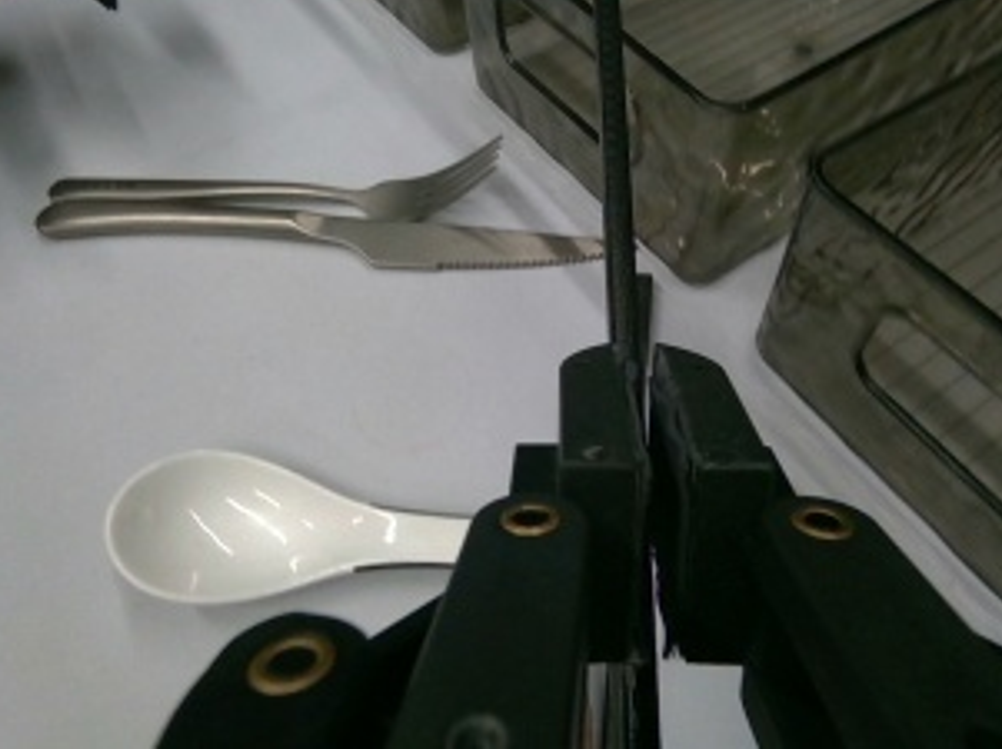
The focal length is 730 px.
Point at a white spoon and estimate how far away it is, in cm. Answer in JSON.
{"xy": [231, 530], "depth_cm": 19.8}
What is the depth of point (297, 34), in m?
0.352
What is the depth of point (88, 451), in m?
0.229
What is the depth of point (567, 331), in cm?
24.4
